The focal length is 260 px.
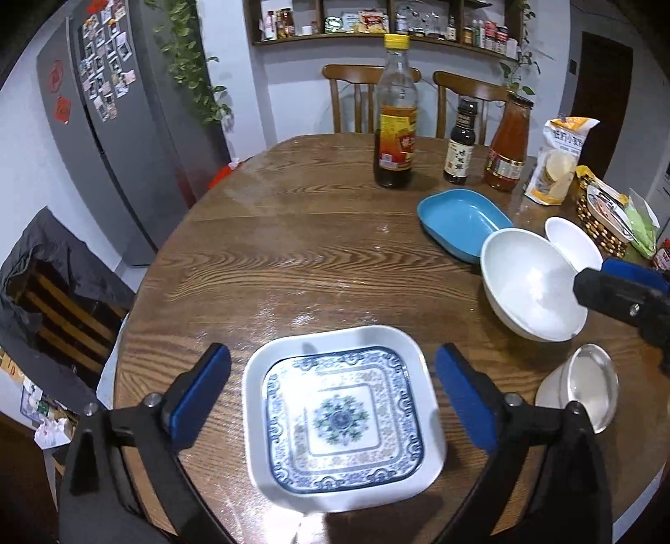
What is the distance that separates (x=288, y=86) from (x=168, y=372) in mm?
1405

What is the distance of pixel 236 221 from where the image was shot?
0.363m

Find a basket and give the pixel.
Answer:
[603,222]

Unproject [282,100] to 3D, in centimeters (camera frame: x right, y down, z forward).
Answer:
(-29.7, -94.7, 115.1)

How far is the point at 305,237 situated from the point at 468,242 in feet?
0.712

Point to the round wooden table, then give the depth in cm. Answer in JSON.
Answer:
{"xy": [293, 260], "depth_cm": 30.4}

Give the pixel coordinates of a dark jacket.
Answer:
(61, 240)

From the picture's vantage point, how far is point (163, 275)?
30.2 centimetres

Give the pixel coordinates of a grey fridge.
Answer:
(113, 126)

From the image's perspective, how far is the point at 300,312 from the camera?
0.258m

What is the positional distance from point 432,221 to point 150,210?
4.237 feet

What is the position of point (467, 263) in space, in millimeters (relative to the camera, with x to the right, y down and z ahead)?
(161, -12, 287)

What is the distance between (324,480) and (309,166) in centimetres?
47.8

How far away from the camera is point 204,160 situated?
3.591 ft

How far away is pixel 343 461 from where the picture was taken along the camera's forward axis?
165mm

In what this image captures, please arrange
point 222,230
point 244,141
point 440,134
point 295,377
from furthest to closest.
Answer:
point 244,141 > point 440,134 > point 222,230 > point 295,377

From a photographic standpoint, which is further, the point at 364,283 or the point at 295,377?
the point at 364,283

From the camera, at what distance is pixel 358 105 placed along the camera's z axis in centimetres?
101.3

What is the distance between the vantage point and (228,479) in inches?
5.98

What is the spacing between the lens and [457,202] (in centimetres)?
34.0

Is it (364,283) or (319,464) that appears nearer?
(319,464)
